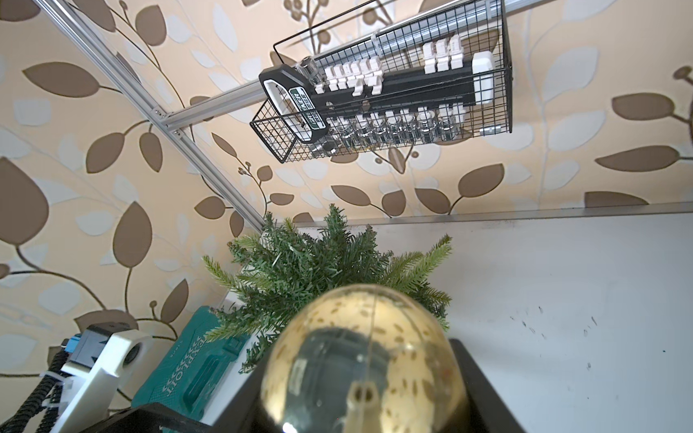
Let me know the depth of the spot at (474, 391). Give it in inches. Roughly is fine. roughly 3 in
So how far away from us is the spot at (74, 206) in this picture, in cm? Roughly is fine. roughly 64 cm
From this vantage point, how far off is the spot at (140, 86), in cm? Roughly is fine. roughly 72 cm
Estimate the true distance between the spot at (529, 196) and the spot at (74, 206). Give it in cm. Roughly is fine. roughly 100 cm
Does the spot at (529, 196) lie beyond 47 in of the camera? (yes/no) no
